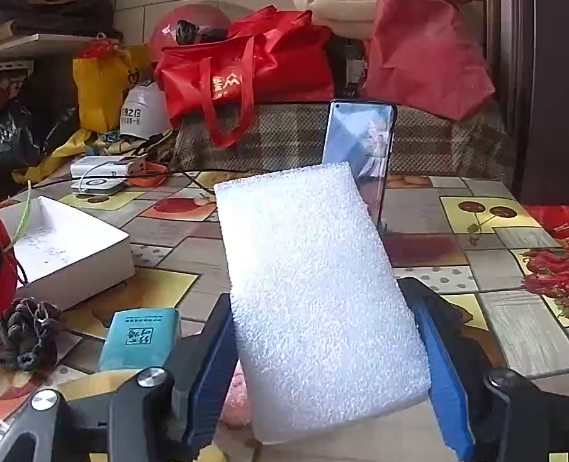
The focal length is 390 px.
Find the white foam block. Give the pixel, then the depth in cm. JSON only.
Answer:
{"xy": [321, 297], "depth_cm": 10.6}

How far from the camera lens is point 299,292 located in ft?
0.352

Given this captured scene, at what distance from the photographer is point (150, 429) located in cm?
6.7

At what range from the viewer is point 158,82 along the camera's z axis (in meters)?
0.862

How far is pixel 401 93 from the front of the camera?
69.9 cm

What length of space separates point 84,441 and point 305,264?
77 mm

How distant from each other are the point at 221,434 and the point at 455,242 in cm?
33.2

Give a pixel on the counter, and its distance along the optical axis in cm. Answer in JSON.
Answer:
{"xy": [552, 330], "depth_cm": 24.1}

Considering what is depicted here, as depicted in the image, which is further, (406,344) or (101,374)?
(101,374)

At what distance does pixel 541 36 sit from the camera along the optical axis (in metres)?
0.562

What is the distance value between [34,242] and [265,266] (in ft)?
1.477

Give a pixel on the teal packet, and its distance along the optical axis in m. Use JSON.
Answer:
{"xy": [140, 337], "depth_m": 0.236}

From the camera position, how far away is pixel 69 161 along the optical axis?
1.018 m

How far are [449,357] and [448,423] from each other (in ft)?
0.052

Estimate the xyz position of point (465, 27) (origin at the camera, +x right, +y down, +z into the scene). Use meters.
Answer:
(0.359, -0.409, 0.644)

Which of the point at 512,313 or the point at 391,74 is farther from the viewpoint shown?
the point at 391,74

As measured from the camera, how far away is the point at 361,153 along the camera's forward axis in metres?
0.375

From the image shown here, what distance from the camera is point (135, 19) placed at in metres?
1.112

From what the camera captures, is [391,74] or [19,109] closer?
[391,74]

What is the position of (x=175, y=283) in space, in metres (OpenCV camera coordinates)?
(-0.104, 0.050, 0.357)
